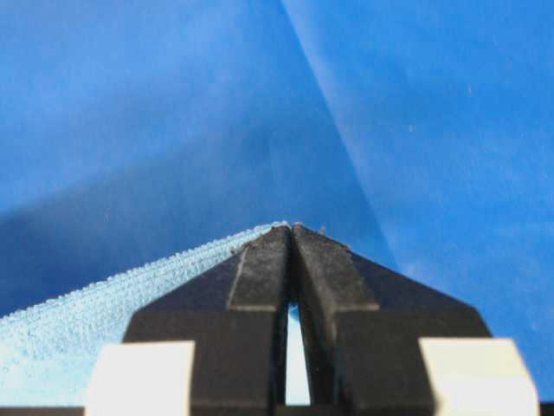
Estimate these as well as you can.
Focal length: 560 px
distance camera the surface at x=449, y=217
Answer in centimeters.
25.0 cm.
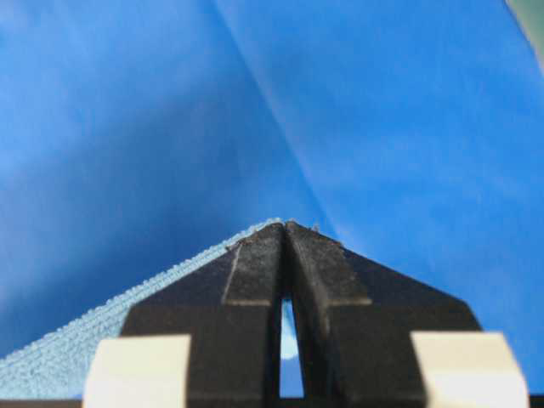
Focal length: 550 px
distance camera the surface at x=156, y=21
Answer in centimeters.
34.9 cm.
